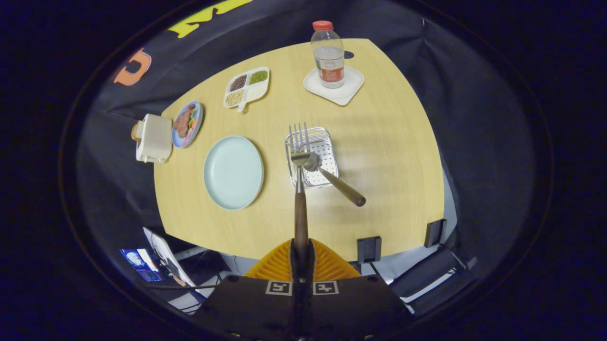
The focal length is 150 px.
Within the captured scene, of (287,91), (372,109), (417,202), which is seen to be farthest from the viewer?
(287,91)

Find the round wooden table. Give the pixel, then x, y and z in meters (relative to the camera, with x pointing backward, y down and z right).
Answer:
(389,156), at (-0.299, -0.042, 0.177)

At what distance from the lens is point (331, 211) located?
1.042 feet

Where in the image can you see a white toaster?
(153,138)

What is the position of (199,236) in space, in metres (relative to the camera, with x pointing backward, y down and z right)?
(-0.396, 0.262, -0.390)

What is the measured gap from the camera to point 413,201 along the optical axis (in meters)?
0.281

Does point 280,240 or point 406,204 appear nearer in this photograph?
point 406,204

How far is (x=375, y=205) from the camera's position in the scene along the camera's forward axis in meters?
0.300

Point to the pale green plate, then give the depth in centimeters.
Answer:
[233,172], 36.9 centimeters

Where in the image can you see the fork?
(300, 189)

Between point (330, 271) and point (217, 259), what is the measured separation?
6.155 ft

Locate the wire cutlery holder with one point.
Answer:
(327,142)

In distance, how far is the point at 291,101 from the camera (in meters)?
0.353

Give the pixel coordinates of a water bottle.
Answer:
[328,54]

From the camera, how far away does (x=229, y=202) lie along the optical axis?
36.3cm

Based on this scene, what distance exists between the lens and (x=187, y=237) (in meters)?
0.413

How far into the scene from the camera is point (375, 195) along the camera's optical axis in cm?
30.1

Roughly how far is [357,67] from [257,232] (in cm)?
59.6

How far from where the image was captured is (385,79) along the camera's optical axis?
0.300 m

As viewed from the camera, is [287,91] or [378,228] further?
[287,91]

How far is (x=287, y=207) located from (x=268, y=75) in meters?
0.444

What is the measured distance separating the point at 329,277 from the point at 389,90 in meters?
0.442

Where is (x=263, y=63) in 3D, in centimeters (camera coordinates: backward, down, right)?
(-38.6, -45.2, -15.8)
